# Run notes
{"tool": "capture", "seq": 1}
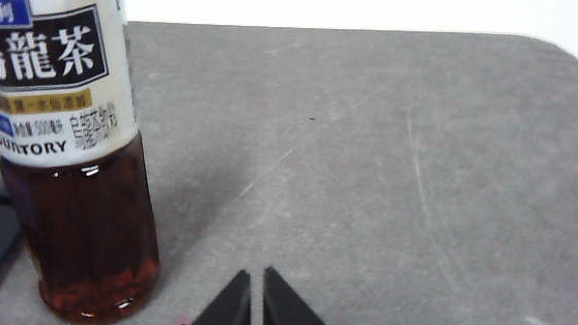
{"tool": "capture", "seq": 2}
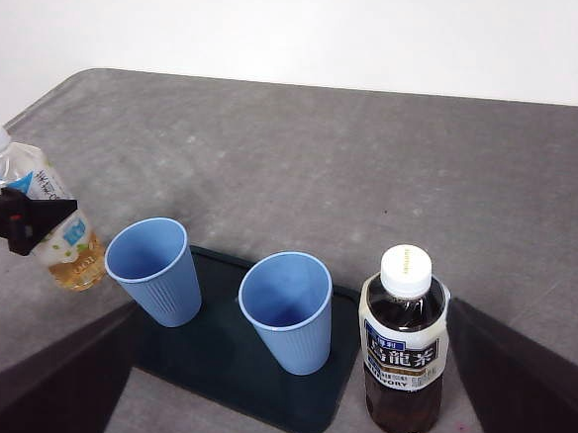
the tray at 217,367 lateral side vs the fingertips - Left
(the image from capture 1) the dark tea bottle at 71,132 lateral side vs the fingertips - Left
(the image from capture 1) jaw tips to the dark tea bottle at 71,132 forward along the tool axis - 7.0 cm
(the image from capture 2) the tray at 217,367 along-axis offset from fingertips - 26.7 cm
